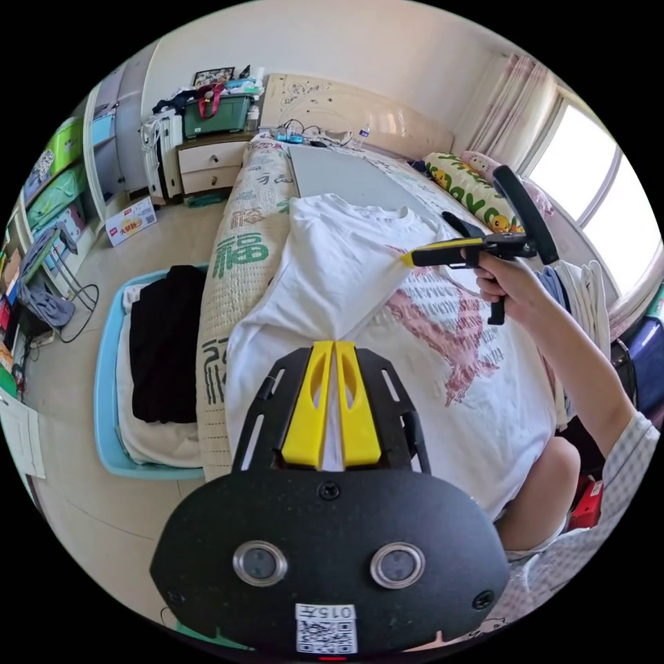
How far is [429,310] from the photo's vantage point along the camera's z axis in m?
0.29

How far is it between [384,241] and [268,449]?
40.9cm

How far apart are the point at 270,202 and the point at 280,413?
1.708ft

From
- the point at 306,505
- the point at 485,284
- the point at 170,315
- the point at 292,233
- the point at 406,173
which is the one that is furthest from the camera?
the point at 406,173

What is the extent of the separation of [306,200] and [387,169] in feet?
3.28

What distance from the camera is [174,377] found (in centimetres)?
35.2

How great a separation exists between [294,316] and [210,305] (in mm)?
135

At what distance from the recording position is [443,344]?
25.9 centimetres

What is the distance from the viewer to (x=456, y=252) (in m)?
0.21

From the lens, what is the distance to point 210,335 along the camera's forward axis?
0.732 ft

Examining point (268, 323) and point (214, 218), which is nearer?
point (268, 323)

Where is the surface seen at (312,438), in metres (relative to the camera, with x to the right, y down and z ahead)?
(-0.008, 0.037, 0.066)

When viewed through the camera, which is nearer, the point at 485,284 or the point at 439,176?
the point at 485,284

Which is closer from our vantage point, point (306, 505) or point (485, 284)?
point (306, 505)

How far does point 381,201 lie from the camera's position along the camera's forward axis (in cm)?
50.6

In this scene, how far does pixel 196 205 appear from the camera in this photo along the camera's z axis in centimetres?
112.3

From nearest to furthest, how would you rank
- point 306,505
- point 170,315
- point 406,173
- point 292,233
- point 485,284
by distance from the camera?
point 306,505 → point 485,284 → point 292,233 → point 170,315 → point 406,173

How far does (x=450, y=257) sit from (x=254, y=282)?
0.28m

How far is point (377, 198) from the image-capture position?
1.676 feet

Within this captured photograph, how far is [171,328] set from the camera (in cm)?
37.4

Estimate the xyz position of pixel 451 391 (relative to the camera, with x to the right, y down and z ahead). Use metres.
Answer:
(0.155, 0.072, 0.223)

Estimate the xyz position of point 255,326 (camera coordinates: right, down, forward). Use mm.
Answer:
(-94, -13, 221)

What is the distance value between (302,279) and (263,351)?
0.11 metres
